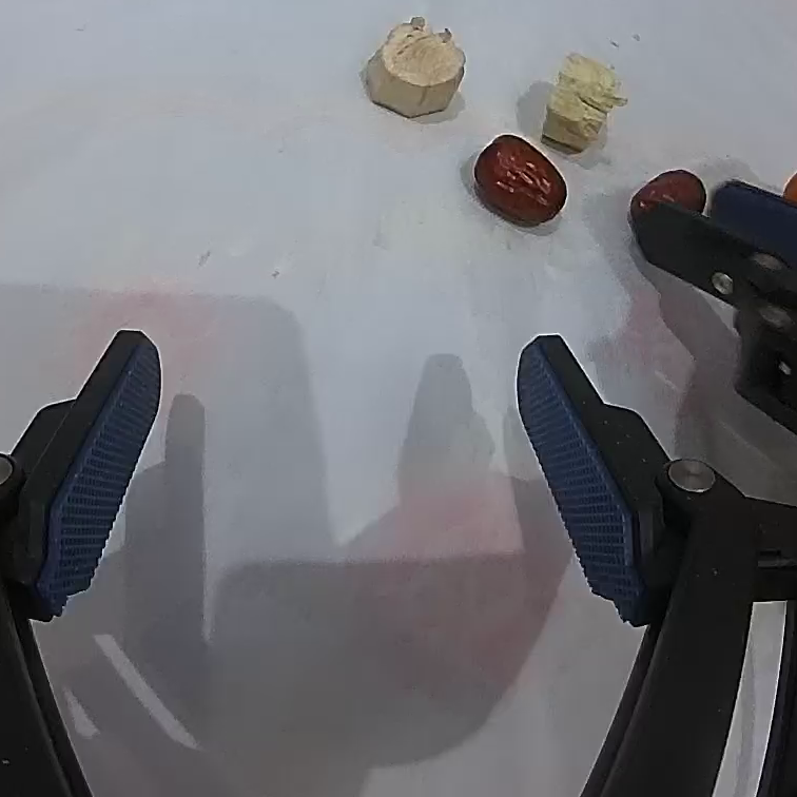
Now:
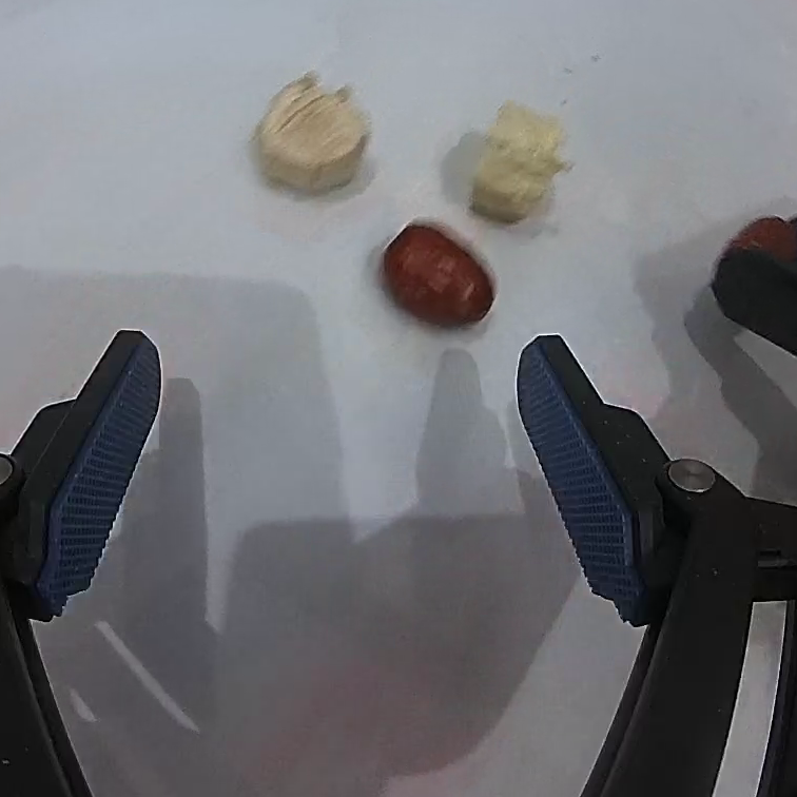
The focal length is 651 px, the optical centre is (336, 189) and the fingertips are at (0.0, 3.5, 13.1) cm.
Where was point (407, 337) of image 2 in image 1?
[495, 229]
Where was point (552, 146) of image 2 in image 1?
[610, 85]
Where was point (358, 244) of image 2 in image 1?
[453, 155]
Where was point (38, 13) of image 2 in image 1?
out of view
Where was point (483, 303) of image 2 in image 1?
[558, 203]
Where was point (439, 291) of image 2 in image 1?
[528, 184]
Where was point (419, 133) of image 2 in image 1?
[495, 81]
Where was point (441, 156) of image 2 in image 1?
[514, 100]
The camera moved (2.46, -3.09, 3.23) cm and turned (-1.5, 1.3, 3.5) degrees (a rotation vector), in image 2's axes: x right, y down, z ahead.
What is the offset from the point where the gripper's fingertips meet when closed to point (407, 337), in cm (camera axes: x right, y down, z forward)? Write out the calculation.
Same point in image 1: (495, 229)
Lens distortion: small
Without the rotation = (495, 229) rotated by (1.5, -1.3, -3.5) degrees = (481, 202)
Disparity in y = 202 − 337 = -135 px
Pixels from centre = 202 − 189 = 13 px
Depth = (focal length × move down − pixels from centre × move ahead) ÷ disparity = (651 × (-3.09) − 13 × 3.23) ÷ (-135) = (-2011.59 − 41.99) ÷ (-135) = -2053.58 ÷ (-135) = 15.2 cm
Right of the camera = (x − centre x) × depth ÷ focal length = (407 − 336) × 15.2 ÷ 651 = 1.7 cm
Down from the camera = (y − centre y) × depth ÷ focal length = (337 − 189) × 15.2 ÷ 651 = 3.5 cm
From the fingertips = (right, down, depth) − fingertips = (1.7, 3.5, 15.2) − (0.0, 3.5, 13.1) = (1.7, 0.0, 2.1) cm
If I closed now, would that point be between the fingertips? no
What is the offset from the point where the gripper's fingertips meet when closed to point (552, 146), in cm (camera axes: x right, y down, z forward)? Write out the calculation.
Same point in image 1: (610, 85)
Lens distortion: too large to triangulate
Depth ≈ 15.8 cm
Right of the camera ≈ 5.5 cm
Down from the camera ≈ -1.1 cm
From the fingertips = (right, down, depth) − fingertips = (5.5, -1.1, 15.8) − (0.0, 3.5, 13.1) = (5.5, -4.6, 2.7) cm
If I closed now, would that point be between the fingertips? no
